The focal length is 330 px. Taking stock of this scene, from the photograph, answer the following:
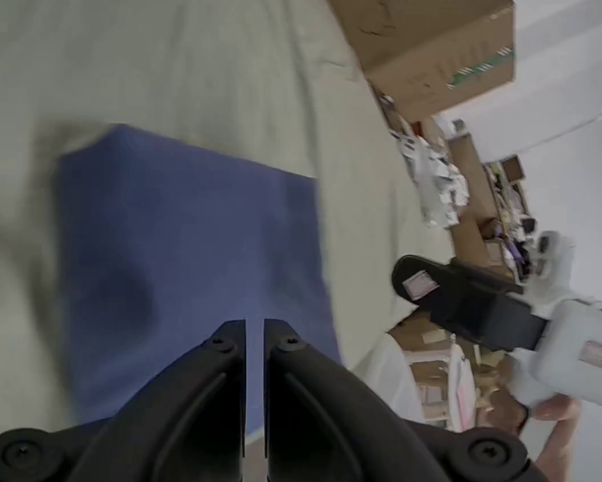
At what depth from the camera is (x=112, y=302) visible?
0.155 m

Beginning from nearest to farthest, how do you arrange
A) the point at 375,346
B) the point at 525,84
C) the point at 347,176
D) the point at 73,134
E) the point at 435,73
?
the point at 73,134
the point at 375,346
the point at 347,176
the point at 435,73
the point at 525,84

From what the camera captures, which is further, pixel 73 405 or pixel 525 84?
pixel 525 84

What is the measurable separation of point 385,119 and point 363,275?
57.5cm

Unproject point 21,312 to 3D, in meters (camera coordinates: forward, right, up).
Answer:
(0.117, -0.132, -0.041)

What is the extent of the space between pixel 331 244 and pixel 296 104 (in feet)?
0.627

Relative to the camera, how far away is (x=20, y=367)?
111 millimetres

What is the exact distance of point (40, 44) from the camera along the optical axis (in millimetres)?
135

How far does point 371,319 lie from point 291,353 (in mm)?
368

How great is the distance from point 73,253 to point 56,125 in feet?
0.259

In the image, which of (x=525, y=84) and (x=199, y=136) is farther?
(x=525, y=84)

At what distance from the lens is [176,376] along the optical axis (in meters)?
0.076

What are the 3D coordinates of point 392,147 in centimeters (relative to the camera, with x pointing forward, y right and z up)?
(80.2, 24.0, 23.5)

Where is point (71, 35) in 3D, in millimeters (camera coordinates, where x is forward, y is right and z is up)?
(156, -158, 140)

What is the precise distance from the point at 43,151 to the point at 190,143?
118mm

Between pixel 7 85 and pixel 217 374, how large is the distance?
0.193 meters

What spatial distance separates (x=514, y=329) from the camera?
0.199 metres

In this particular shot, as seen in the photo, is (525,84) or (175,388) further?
(525,84)

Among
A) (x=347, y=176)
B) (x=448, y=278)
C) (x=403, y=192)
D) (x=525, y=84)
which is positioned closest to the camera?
(x=448, y=278)

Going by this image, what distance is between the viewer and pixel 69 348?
0.441 ft

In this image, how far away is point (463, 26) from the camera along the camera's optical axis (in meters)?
0.673

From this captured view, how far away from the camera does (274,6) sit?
1.478ft

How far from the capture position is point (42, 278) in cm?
13.0
